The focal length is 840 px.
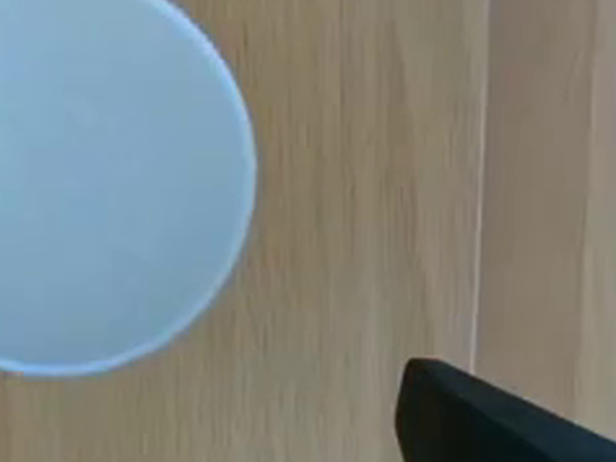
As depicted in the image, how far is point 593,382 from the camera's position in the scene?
0.23 meters

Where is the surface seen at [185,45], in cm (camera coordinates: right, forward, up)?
(-1.4, 9.3, 2.1)

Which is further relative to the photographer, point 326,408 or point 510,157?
point 510,157

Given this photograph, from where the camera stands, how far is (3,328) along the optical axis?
9.3 cm

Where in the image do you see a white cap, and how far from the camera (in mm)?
[50,164], 93 mm

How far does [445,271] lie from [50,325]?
0.09 metres

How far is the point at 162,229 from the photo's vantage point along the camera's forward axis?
0.313 feet

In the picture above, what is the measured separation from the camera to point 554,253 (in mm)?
218

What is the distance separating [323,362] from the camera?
0.560ft

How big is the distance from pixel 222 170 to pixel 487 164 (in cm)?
12.7

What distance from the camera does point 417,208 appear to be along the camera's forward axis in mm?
167

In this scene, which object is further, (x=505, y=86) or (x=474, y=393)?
(x=505, y=86)

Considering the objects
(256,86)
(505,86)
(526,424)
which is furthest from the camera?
(505,86)

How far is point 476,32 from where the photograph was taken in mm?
163

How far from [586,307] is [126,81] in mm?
158

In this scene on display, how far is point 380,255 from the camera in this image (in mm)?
168

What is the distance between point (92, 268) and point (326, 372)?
0.08 m

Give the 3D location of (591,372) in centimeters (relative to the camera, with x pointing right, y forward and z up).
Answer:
(6.7, 22.5, -3.5)
